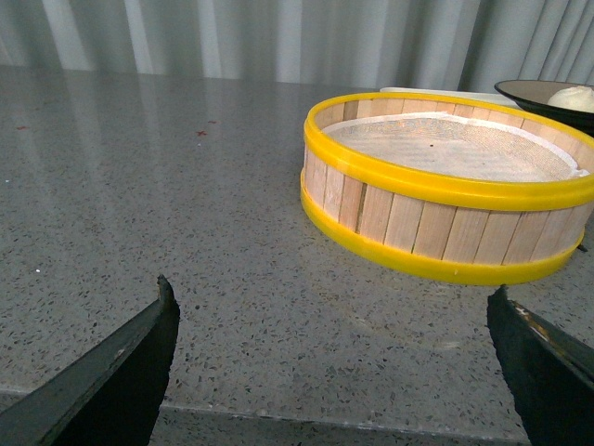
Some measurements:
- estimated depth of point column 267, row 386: 16 cm
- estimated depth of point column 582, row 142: 29 cm
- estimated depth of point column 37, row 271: 22 cm
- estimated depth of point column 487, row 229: 21 cm
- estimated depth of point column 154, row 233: 26 cm
